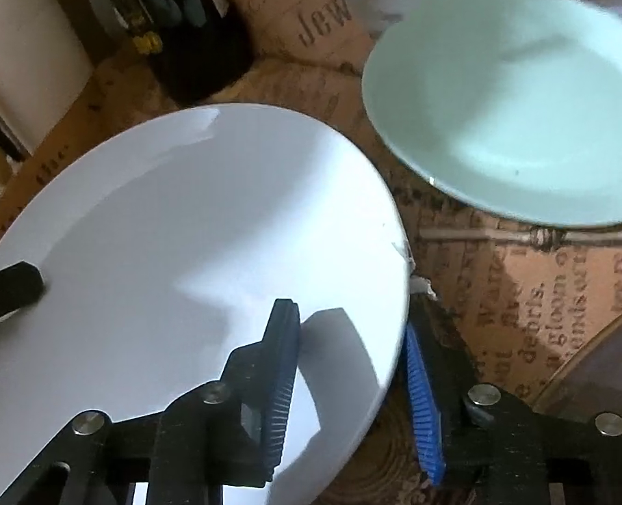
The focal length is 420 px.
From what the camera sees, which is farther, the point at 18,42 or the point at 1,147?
the point at 1,147

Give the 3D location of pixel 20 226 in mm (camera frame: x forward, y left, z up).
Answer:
(180, 149, 9)

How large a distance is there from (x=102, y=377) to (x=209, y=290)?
0.058 meters

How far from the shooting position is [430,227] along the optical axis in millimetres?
163

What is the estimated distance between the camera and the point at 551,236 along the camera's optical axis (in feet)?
0.475

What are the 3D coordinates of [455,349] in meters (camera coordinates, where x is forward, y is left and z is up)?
(0.094, -0.033, -0.023)

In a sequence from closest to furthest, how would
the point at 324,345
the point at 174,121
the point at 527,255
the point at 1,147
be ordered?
the point at 324,345 → the point at 527,255 → the point at 174,121 → the point at 1,147

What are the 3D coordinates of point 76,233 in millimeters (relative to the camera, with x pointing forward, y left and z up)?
(187, 116, 7)

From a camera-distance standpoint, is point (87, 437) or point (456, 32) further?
point (456, 32)

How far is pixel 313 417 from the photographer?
4.18 inches

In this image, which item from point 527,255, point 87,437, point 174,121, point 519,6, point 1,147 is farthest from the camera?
point 1,147

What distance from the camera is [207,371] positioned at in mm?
142

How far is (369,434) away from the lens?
12.5 cm

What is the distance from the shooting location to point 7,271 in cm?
15.4

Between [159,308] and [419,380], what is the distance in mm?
114

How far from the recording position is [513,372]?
0.403ft

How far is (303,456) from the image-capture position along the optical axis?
98mm

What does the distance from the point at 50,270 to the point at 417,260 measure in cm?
16.8

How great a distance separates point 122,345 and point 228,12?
0.214 meters

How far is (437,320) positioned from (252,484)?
0.063 metres

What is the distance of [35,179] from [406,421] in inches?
10.93

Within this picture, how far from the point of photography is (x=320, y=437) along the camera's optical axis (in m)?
0.100

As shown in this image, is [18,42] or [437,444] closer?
[437,444]
